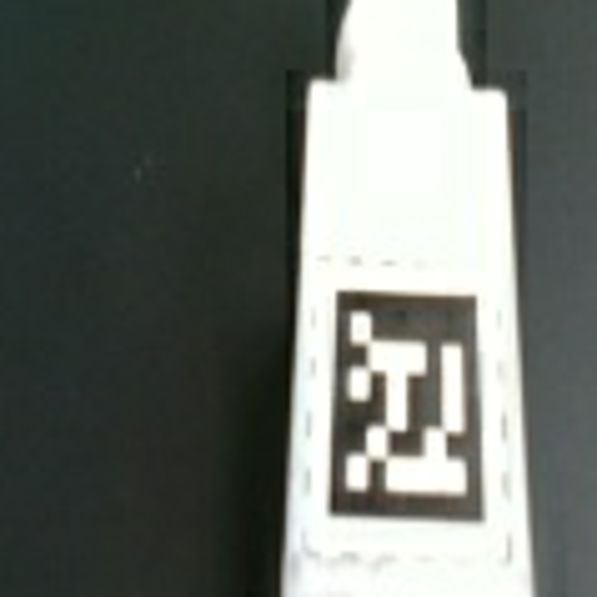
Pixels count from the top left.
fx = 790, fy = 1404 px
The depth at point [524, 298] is 14.3 cm.
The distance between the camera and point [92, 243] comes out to 15.3 cm.
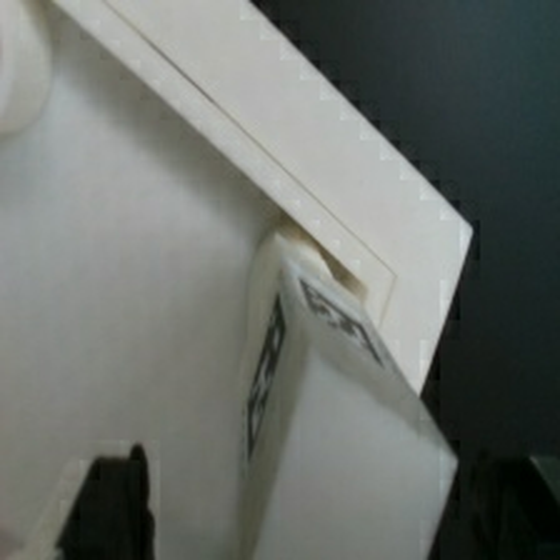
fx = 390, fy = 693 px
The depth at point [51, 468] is 16.4 cm.
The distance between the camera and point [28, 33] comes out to 13.1 cm.
